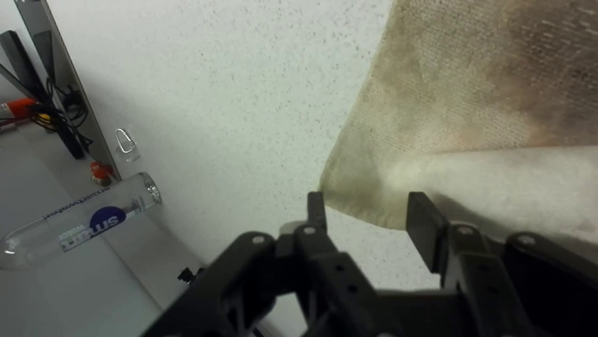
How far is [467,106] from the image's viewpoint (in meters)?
0.168

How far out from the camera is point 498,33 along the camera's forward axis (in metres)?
0.151

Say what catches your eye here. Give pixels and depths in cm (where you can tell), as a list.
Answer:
- towel (448,103): 17.4 cm
- clear water bottle (84,220)

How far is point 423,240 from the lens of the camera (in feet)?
0.474

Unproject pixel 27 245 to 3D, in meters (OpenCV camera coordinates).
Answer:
(-0.434, 0.122, 0.547)

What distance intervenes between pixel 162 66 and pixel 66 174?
90.3 cm

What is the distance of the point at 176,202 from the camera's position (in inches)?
25.23

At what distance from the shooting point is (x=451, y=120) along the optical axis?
17.7 centimetres

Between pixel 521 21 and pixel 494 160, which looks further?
pixel 494 160

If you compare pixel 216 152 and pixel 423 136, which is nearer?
pixel 423 136

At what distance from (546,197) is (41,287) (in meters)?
0.850

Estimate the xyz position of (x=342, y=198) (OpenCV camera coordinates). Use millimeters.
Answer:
(25, 17, 205)

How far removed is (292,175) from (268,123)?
0.053m

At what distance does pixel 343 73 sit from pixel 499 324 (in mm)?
183

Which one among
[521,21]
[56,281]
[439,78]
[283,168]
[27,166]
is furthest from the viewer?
[27,166]

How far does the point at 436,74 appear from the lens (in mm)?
171

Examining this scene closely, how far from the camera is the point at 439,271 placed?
13.5 centimetres

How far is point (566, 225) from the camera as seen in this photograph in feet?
0.547
